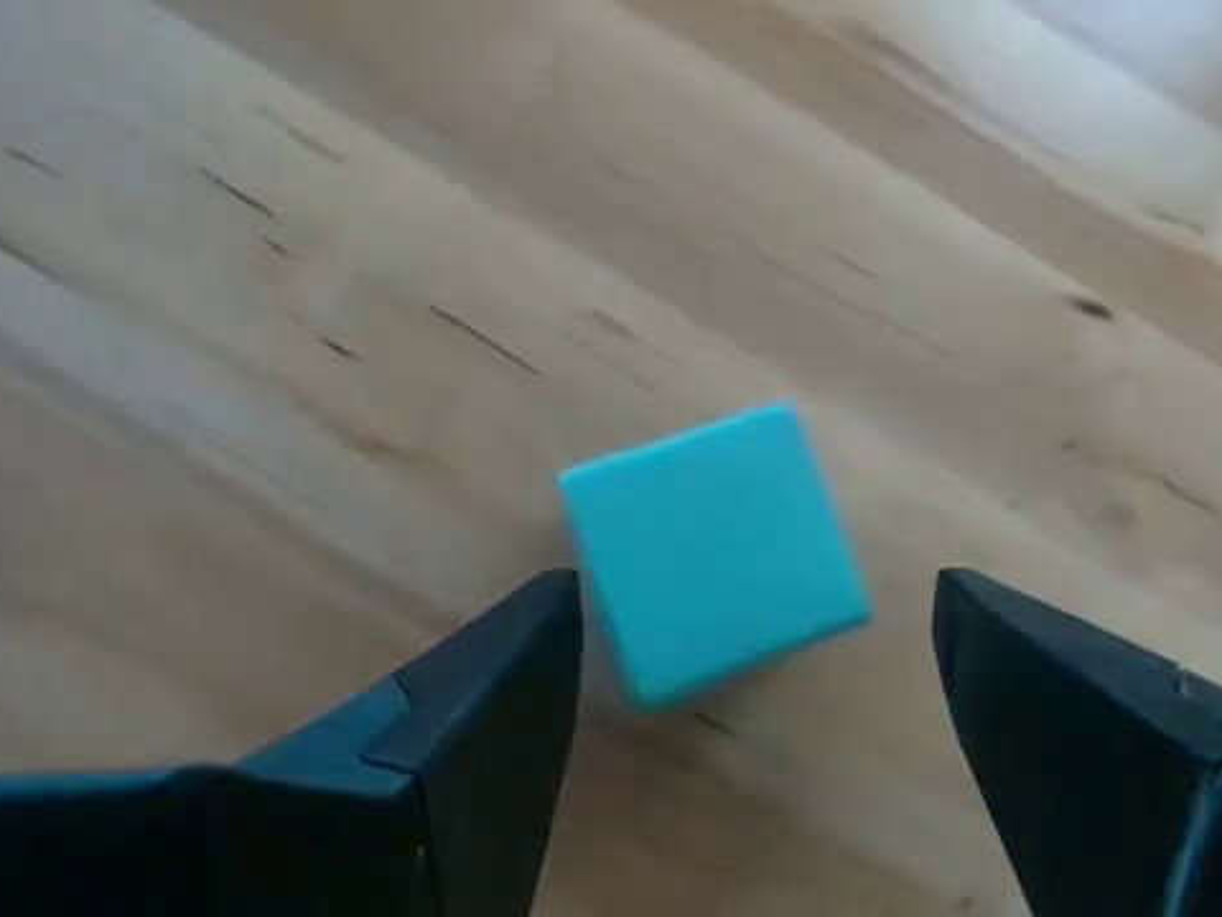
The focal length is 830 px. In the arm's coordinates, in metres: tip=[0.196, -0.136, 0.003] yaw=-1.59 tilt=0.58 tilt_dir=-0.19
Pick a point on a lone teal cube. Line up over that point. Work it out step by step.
Lone teal cube: at (711, 551)
Spot straight below the gripper: (773, 601)
Gap right in the image: about -0.009 m
Gap up in the image: about 0.006 m
Image right, in the arm's axes = (cos(yaw), sin(yaw)) = (cos(-1.59), sin(-1.59)) = (-0.019, -1.000)
Image up, in the arm's axes = (-sin(yaw), cos(yaw)) = (1.000, -0.019)
Move = gap right * image right + gap up * image up = -0.009 * (-0.019, -1.000) + 0.006 * (1.000, -0.019) = (0.006, 0.009) m
Goal = tip + move = (0.196, -0.136) + (0.006, 0.009) = (0.202, -0.127) m
Distance to move = sqrt(0.006^2 + 0.009^2) = 0.011 m
Already lined up (within 0.02 m)? 0.011 < 0.02, so yes
